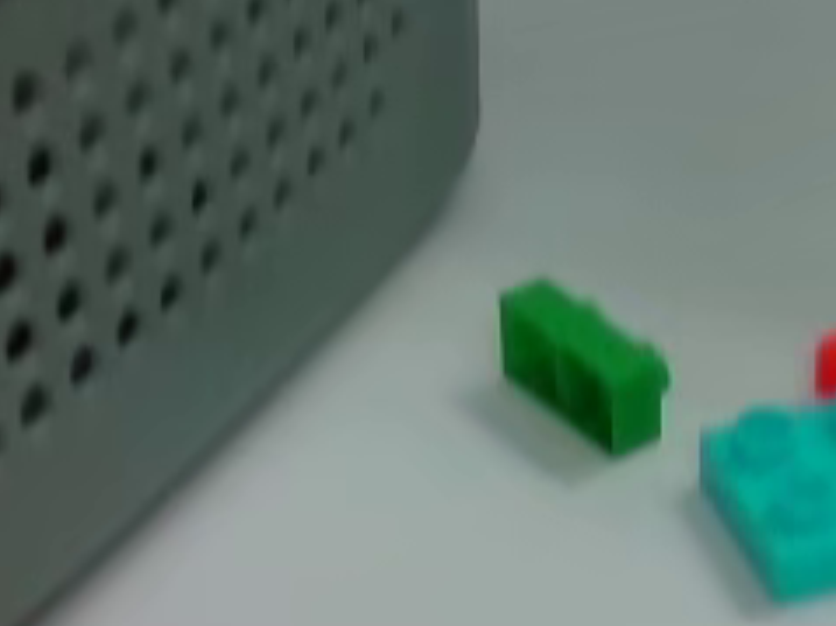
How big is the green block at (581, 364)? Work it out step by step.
True size: about 3.3 cm
Edges: (501, 306), (659, 421)
Size in the image = sqrt((659 - 501)^2 + (421 - 306)^2) = 195 px
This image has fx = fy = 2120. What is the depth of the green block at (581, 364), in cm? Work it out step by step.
Distance from the camera = focal length * true size / size in the image = 2120 * 3.3 / 195 = 35.9 cm
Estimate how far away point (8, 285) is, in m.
0.275
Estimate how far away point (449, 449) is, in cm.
33.9
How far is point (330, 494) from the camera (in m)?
0.331
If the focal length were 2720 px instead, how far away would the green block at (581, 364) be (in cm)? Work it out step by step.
Distance from the camera = focal length * true size / size in the image = 2720 * 3.3 / 195 = 46.0 cm
